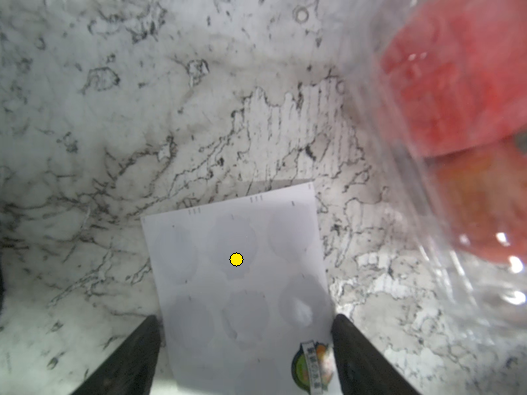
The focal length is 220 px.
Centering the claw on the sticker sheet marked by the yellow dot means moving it 0.00 m left and 0.03 m up.
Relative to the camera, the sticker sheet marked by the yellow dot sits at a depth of 0.08 m.
